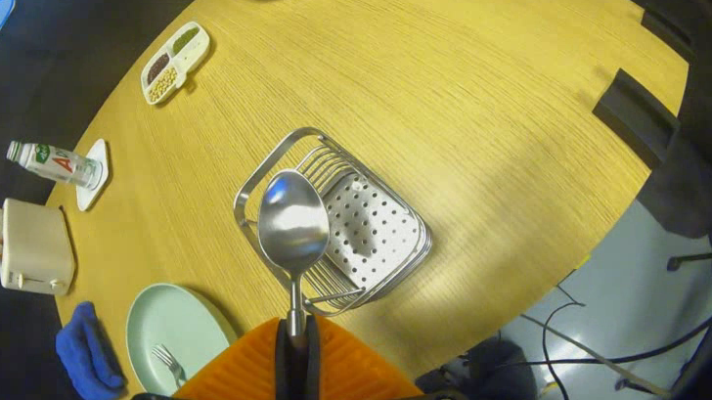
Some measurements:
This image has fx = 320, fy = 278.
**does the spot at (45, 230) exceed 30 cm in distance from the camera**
Yes.

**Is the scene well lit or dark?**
Well lit overall

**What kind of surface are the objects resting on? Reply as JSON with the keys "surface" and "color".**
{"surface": "table", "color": "light yellow-brown"}

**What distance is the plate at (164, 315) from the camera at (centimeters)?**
29.1

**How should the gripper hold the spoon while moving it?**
Firmly by the handle, keeping it steady

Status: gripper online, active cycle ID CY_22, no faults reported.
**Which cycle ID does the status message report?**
CY_22

